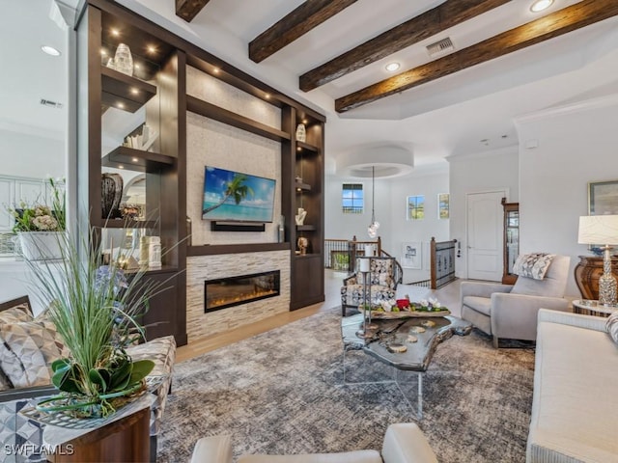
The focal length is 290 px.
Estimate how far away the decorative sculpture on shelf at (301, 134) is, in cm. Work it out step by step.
Edge pixels: (301, 123), (301, 141)
Real span ≈ 32.1 cm
Span in pixels = 141 - 123 = 18 px
Depth = focal length * real span / span in pixels = 290 * 32.1 / 18 = 517.2 cm
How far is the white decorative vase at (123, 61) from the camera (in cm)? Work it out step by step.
Edge pixels: (123, 43), (123, 73)
Real span ≈ 30.8 cm
Span in pixels = 73 - 43 = 30 px
Depth = focal length * real span / span in pixels = 290 * 30.8 / 30 = 297.7 cm
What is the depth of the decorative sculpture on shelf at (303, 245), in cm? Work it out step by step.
Edge pixels: (303, 236), (303, 255)
Real span ≈ 33.9 cm
Span in pixels = 255 - 236 = 19 px
Depth = focal length * real span / span in pixels = 290 * 33.9 / 19 = 517.4 cm
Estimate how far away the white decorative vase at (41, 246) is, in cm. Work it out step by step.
Edge pixels: (20, 245), (65, 245)
Real span ≈ 38.2 cm
Span in pixels = 65 - 20 = 45 px
Depth = focal length * real span / span in pixels = 290 * 38.2 / 45 = 246.2 cm
